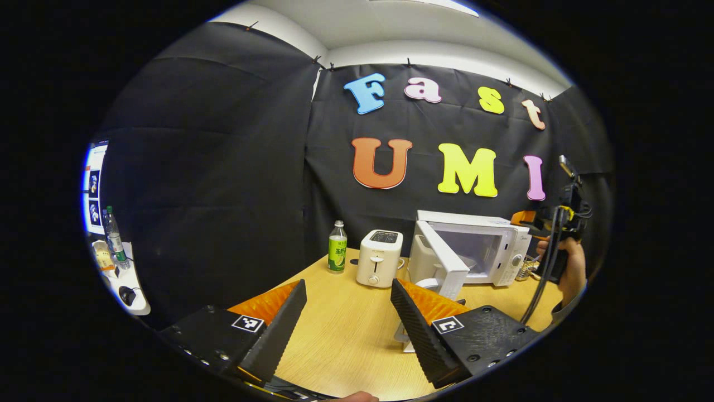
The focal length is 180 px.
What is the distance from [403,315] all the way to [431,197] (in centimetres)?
81.5

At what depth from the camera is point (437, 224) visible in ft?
1.643

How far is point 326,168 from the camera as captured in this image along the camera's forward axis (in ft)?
3.139

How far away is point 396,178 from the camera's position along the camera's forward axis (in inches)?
34.49

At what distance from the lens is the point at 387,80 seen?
0.857 metres

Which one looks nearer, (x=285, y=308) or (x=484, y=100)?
(x=285, y=308)

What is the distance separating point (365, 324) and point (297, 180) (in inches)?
32.76

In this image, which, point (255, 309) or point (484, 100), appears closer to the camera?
point (255, 309)

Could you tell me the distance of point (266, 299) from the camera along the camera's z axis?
99mm

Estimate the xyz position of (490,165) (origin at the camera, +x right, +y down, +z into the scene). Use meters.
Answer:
(0.722, -0.236, 0.734)

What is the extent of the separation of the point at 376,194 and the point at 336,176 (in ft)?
0.811

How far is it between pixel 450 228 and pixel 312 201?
0.742 meters

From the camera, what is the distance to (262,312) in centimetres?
8.0

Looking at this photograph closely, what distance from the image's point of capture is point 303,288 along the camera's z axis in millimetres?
136

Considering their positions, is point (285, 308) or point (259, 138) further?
point (259, 138)

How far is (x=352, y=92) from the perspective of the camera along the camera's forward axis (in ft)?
2.984

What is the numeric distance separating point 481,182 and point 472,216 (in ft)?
0.940

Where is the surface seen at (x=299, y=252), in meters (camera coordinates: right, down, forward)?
(-0.325, 0.319, 0.981)

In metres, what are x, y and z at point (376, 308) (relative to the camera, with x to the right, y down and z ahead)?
(0.056, 0.305, 0.386)

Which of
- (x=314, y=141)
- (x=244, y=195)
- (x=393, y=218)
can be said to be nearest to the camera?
(x=244, y=195)

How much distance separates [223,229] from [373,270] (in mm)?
622

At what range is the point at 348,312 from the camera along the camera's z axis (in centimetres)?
36.3

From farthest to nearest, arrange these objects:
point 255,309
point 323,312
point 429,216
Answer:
point 429,216 > point 323,312 > point 255,309
